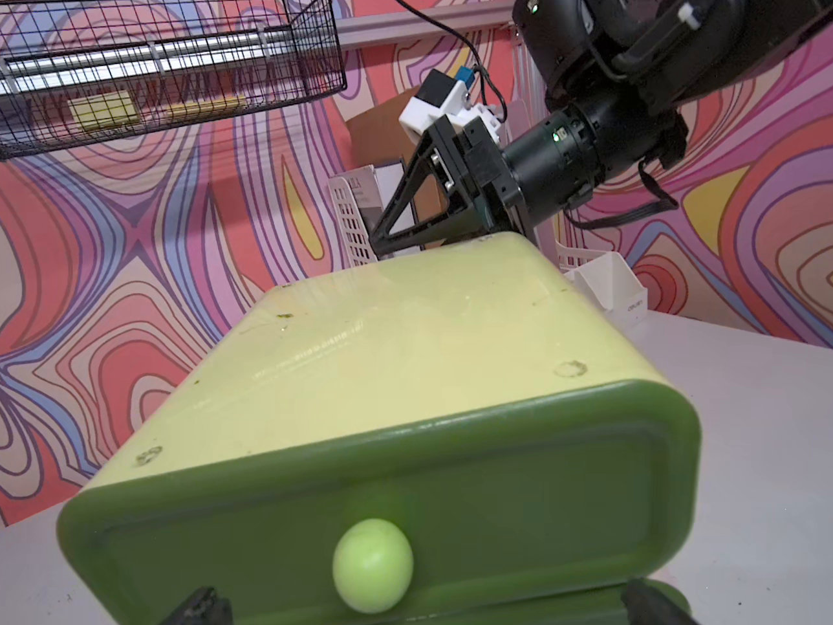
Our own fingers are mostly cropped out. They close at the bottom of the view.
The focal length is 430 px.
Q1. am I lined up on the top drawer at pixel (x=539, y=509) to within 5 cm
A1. yes

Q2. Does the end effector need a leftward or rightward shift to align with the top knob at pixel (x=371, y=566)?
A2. left

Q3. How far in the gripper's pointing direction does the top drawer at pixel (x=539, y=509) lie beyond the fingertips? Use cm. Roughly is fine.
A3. 3 cm

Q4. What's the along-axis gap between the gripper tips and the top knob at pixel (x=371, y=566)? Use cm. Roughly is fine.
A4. 2 cm

